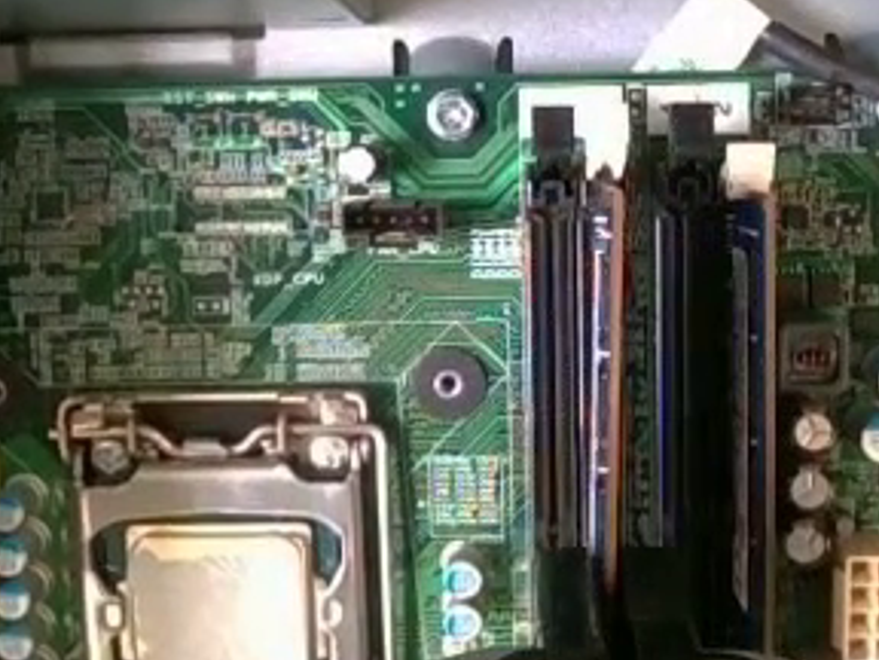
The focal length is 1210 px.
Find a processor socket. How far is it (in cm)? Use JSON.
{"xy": [230, 505], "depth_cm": 19.5}
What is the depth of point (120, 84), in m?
0.193
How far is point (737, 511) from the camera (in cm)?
18.0
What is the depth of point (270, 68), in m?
0.198
